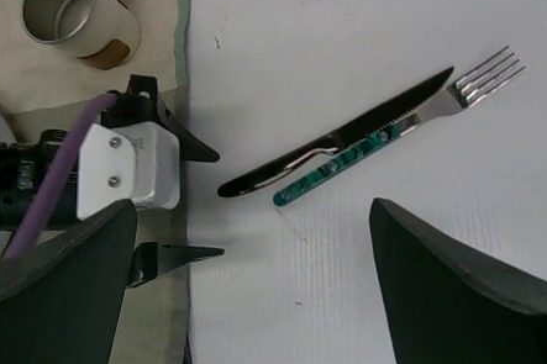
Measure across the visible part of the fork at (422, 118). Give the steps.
Physical span ≈ 20.7 cm
Endpoints: (292, 202), (517, 58)
Apparent span = √((517 - 292)² + (202 - 58)²) = 267 px
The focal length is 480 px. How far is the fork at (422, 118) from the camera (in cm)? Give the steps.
Depth = focal length · physical span / apparent span = 480 · 20.7 / 267 = 37.2 cm
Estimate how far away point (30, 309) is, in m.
0.081
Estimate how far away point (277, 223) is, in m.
0.400
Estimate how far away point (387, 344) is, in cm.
35.8
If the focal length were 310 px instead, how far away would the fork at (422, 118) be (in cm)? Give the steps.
Depth = focal length · physical span / apparent span = 310 · 20.7 / 267 = 24.0 cm
